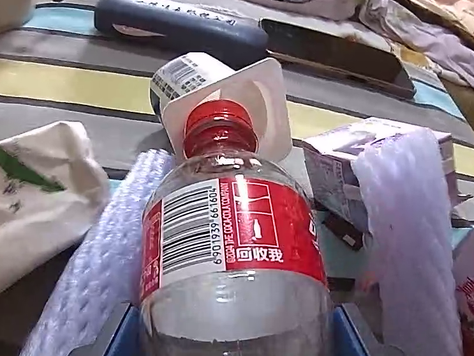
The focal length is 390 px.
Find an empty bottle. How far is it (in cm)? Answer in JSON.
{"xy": [237, 271], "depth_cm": 10.2}
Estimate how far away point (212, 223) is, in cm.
11.3
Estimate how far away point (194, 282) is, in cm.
10.2
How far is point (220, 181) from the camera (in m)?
0.12
